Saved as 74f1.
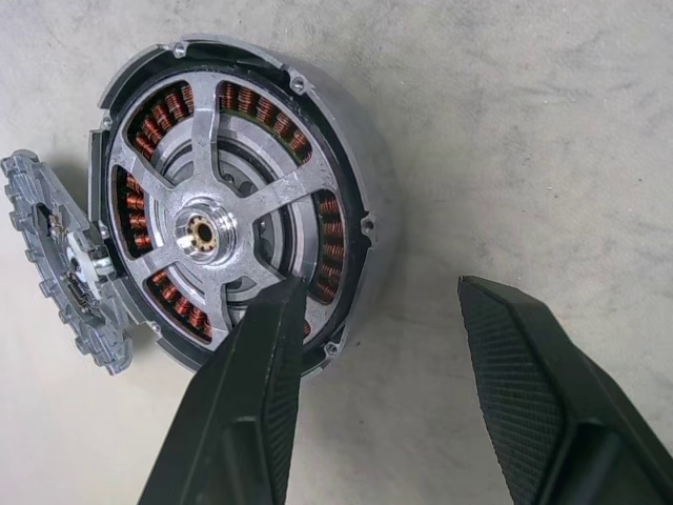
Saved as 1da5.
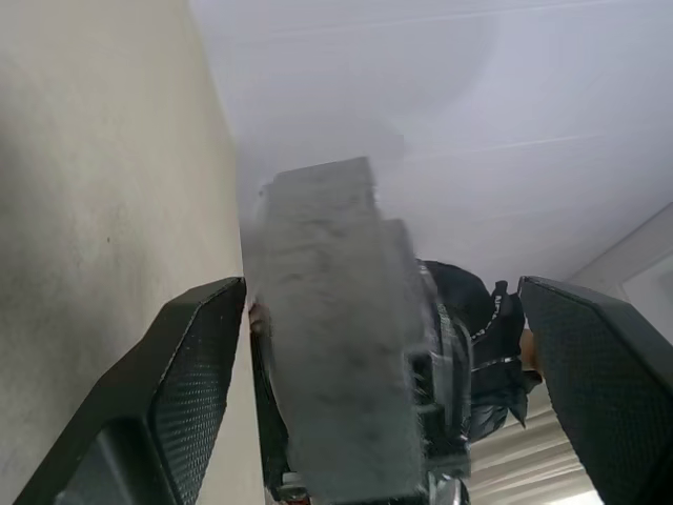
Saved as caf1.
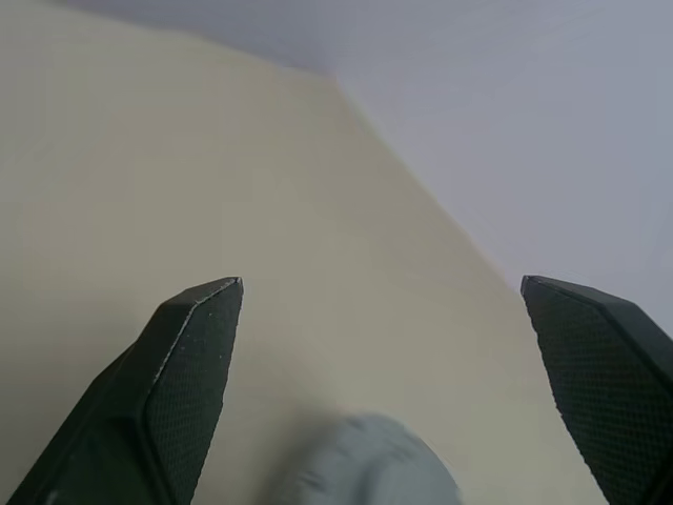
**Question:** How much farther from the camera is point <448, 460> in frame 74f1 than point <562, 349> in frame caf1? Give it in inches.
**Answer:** 1.7

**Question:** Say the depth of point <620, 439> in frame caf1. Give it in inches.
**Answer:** 2.6

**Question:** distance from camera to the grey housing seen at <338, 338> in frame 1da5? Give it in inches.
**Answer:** 3.2

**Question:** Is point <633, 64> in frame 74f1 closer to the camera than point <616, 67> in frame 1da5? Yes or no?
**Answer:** yes

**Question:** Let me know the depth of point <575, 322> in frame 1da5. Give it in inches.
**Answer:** 3.1

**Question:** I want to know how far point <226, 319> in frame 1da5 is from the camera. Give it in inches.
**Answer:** 3.5

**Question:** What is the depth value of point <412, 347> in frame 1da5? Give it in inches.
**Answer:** 3.1

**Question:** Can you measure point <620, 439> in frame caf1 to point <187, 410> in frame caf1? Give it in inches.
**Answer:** 2.8

